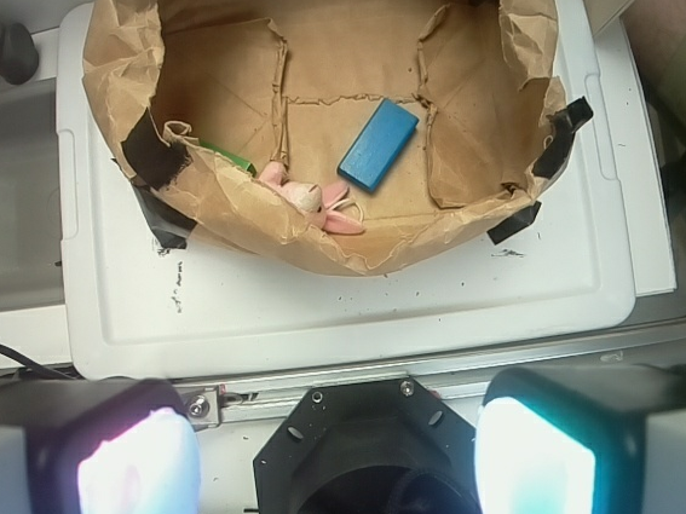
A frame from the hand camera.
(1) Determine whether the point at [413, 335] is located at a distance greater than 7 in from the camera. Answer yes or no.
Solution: Yes.
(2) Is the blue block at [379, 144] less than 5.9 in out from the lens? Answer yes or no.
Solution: No.
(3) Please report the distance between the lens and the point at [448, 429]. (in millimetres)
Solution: Somewhere near 257 mm.
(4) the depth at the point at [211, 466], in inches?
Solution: Its depth is about 11.4 in.
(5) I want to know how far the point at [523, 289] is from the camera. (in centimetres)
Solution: Looks like 28.4 cm.
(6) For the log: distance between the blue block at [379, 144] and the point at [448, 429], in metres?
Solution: Roughly 0.196 m.
